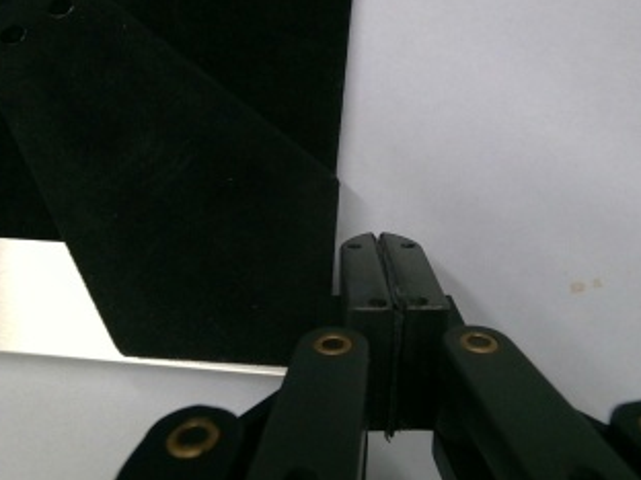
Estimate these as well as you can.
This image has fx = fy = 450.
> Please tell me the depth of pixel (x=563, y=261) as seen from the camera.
about 11.6 cm
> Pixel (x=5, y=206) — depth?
about 10.8 cm
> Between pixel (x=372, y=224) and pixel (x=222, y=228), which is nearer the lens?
pixel (x=222, y=228)
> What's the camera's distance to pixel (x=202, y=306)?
about 9.6 cm
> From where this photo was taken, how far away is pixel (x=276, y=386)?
about 9.2 cm
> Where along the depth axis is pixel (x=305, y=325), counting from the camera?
about 9.4 cm
